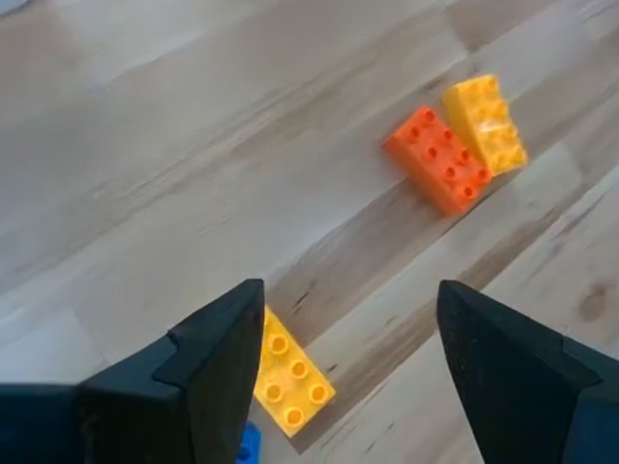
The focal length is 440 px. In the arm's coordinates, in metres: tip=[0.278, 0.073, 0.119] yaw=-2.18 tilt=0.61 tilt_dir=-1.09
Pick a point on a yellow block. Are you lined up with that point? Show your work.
Yellow block: pixel (290, 378)
Going straight down, the gripper lands at: (261, 305)
Gap right in the picture ≈ 0.012 m
Gap up in the picture ≈ -0.036 m
Picture right, in the arm's axes = (cos(yaw), sin(yaw)) = (cos(-2.18), sin(-2.18)) = (-0.572, -0.820)
Picture up, in the arm's axes = (-sin(yaw), cos(yaw)) = (0.820, -0.572)
Move = gap right · picture right + gap up · picture up = 0.012 · (-0.572, -0.820) + (-0.036) · (0.820, -0.572) = (-0.036, 0.011) m
New position = tip + move = (0.278, 0.073) + (-0.036, 0.011) = (0.242, 0.084) m
Distance to move = √((-0.036)² + 0.011²) = 0.038 m
Lined up (within 0.02 m)? 0.038 ≥ 0.02, so no
